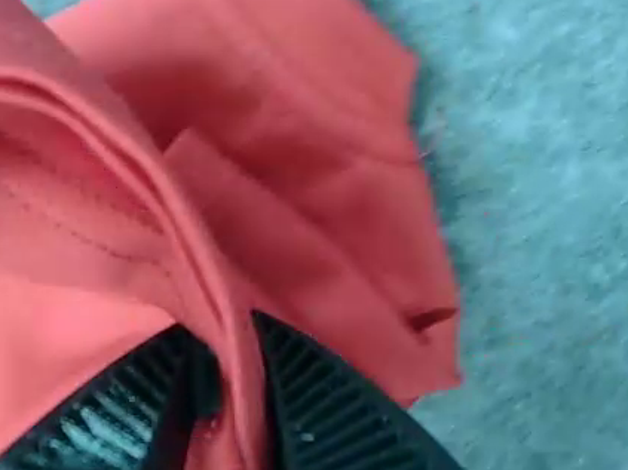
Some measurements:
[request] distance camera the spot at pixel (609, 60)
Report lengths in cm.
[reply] 17.1 centimetres
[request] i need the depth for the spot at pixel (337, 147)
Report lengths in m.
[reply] 0.158 metres
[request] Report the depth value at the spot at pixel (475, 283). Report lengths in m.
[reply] 0.187 metres
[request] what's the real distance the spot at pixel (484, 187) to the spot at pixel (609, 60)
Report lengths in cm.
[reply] 4.2 centimetres
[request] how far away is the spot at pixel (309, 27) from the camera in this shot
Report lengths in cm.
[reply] 15.1 centimetres
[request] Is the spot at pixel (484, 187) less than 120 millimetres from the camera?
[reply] Nope
